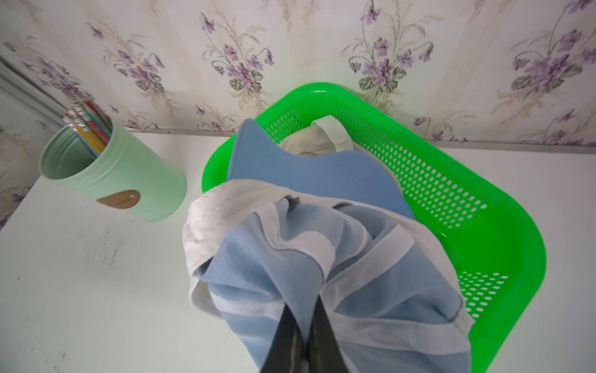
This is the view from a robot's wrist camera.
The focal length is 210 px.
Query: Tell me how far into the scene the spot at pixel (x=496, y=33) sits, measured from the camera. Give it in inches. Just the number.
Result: 10.3
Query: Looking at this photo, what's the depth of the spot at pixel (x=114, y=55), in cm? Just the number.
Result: 38.1
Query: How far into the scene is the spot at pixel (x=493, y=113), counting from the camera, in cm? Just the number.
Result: 35.1
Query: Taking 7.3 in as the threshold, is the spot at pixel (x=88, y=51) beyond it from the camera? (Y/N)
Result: Y
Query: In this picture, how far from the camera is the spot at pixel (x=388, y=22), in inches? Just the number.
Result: 10.7
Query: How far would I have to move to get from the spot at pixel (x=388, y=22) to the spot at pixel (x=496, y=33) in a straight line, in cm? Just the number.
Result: 13.3
